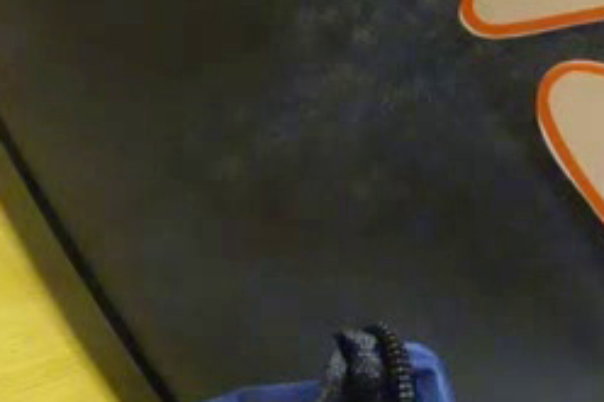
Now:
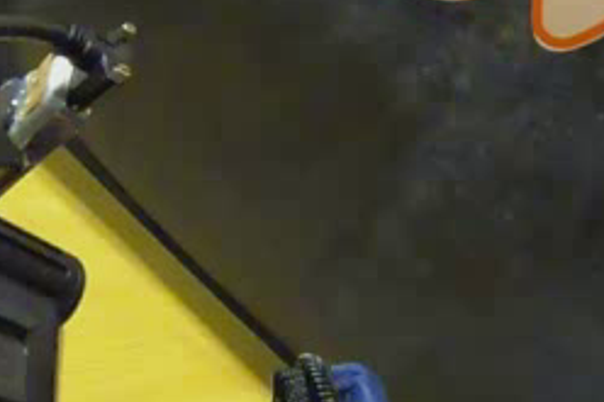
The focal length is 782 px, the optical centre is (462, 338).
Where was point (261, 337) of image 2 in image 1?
[63, 245]
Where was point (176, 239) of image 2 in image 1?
[6, 120]
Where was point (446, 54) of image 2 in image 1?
[358, 3]
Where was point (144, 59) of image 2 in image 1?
out of view
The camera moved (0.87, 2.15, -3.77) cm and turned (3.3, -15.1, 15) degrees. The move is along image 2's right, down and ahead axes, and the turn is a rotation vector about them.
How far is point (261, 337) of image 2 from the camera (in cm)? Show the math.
Match in image 1: (63, 245)
Lens distortion: too large to triangulate
Depth by eye ~ 67.2 cm
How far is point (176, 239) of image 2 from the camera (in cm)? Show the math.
Match in image 1: (6, 120)
Lens distortion: too large to triangulate
Depth by eye ~ 64.4 cm
